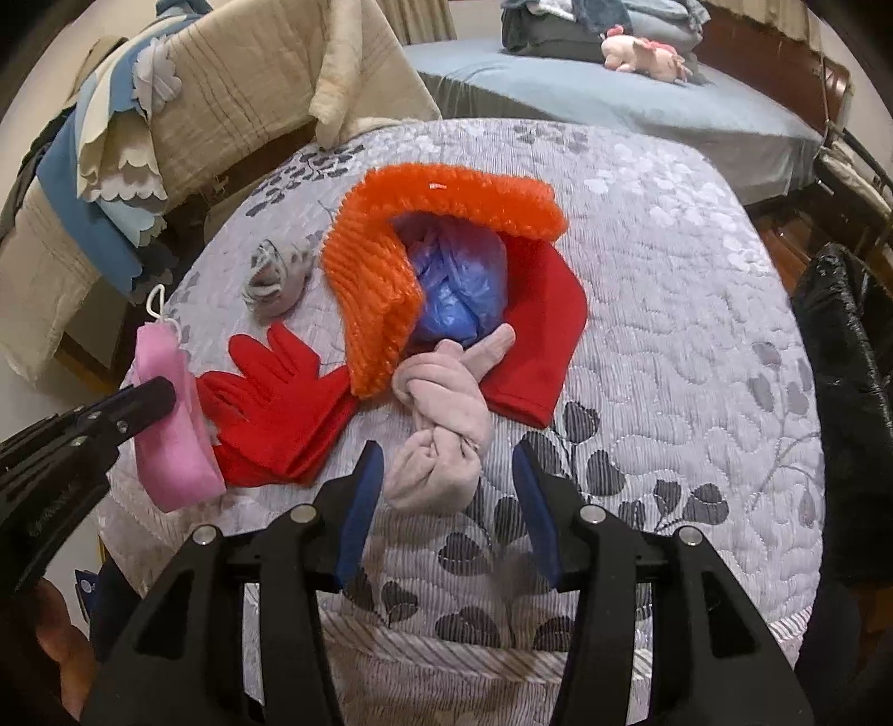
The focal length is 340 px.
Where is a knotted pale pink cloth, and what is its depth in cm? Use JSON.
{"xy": [441, 442], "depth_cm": 12.6}
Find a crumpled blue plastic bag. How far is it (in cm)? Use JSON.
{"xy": [458, 290], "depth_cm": 15.2}
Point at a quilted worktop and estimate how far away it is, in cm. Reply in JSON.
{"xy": [670, 290], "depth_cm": 18.2}
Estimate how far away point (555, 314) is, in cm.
16.9
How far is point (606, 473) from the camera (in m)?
0.137
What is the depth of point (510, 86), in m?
0.605
